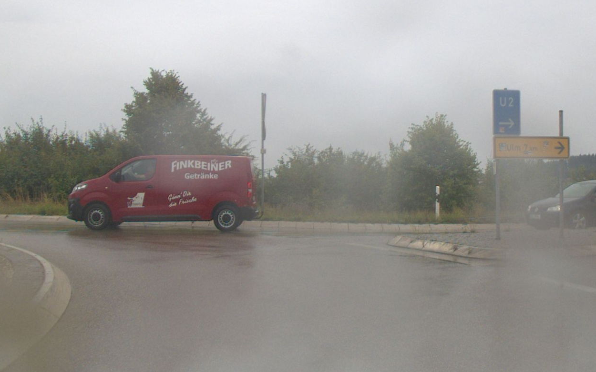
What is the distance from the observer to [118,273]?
36.9 feet

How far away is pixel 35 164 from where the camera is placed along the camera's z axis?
3251 centimetres

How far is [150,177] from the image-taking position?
20169 mm

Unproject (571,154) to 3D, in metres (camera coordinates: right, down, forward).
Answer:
(5.76, -0.64, 15.84)

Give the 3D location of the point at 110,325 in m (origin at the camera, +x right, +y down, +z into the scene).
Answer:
(-1.77, 1.26, 7.52)

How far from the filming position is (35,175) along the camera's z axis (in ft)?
106

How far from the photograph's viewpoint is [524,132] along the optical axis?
1574 centimetres

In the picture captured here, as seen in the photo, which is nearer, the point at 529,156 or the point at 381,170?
the point at 529,156

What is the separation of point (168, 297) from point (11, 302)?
181 cm

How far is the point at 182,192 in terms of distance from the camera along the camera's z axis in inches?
789

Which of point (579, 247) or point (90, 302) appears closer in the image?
point (90, 302)

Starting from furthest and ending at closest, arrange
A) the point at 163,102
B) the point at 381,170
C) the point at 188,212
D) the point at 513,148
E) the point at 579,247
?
1. the point at 381,170
2. the point at 163,102
3. the point at 188,212
4. the point at 513,148
5. the point at 579,247

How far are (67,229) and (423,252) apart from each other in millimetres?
14180

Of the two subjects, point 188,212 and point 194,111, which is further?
point 194,111

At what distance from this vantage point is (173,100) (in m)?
30.0

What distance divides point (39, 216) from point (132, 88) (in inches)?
274

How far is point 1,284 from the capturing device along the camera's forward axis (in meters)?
9.42

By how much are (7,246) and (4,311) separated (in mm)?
6752

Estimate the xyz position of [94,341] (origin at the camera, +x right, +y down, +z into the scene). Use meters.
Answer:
(-1.77, 1.29, 6.92)

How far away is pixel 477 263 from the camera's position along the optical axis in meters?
13.6

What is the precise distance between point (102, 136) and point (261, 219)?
1800 centimetres

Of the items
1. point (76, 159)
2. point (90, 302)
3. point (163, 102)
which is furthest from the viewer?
point (76, 159)

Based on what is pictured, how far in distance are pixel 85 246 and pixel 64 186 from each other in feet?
53.5
